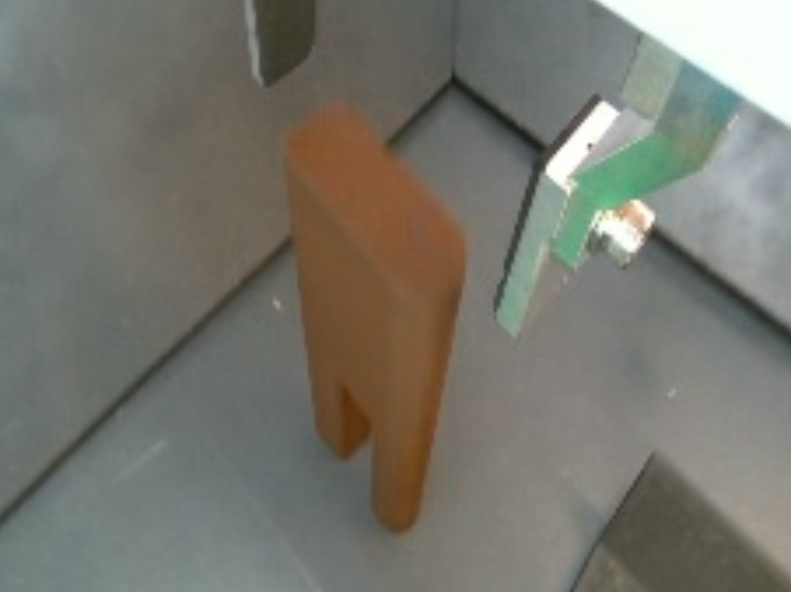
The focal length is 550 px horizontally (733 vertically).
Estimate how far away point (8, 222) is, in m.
0.257
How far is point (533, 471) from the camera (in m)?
0.274
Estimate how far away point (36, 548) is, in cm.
26.0
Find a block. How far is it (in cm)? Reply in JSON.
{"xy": [379, 260], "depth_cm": 14.6}
